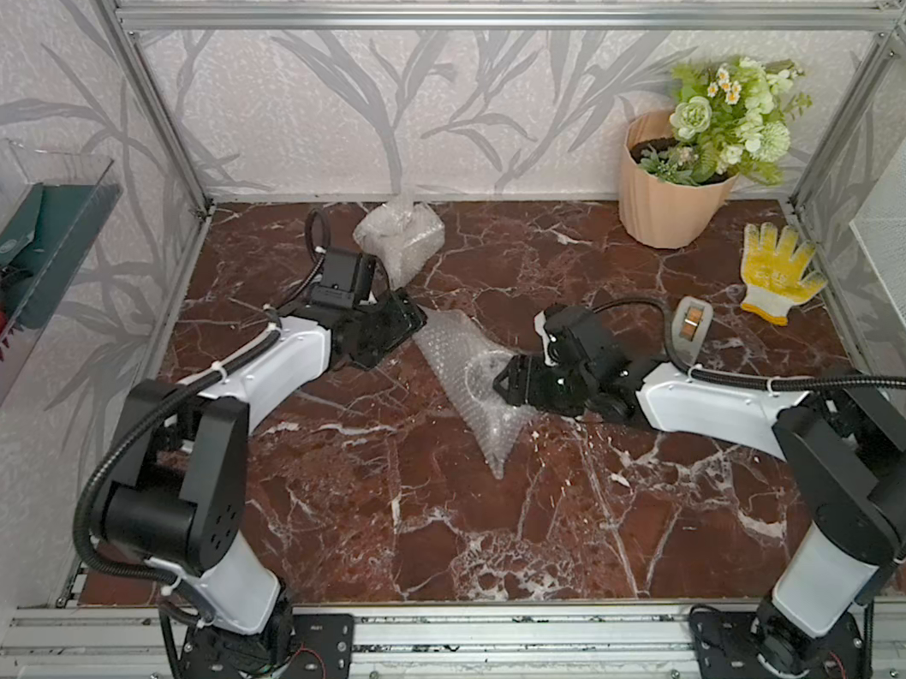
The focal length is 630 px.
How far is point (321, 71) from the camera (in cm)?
105.3
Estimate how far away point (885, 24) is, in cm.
95.9
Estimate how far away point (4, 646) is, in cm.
76.2
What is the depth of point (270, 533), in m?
0.843
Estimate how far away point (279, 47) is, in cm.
102.0
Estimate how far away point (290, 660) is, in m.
0.730
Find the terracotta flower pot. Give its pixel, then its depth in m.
(646, 199), 1.052 m
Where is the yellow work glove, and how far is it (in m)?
(772, 272), 1.110 m
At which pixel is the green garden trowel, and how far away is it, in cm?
(51, 229), 76.1 cm
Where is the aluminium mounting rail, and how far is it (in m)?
(606, 650), 0.762 m
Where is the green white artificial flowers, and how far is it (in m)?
(730, 118), 0.967 m
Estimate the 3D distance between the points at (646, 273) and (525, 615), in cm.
59.0
